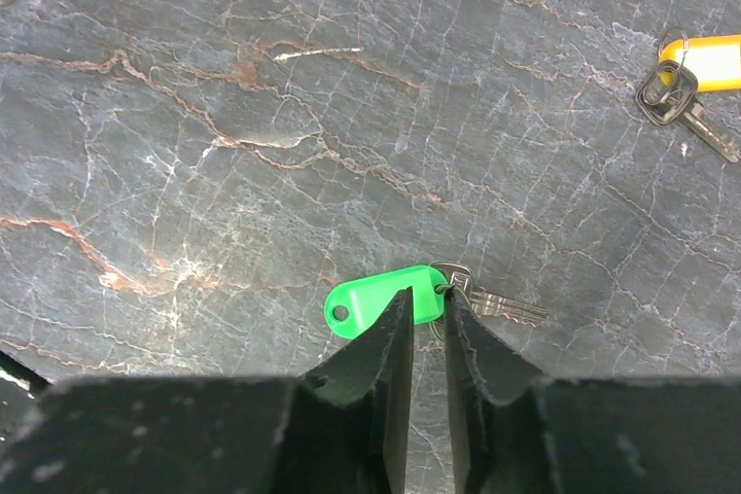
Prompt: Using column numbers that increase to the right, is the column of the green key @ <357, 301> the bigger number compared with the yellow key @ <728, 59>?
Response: no

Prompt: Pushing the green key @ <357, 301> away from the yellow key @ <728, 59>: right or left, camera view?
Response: left

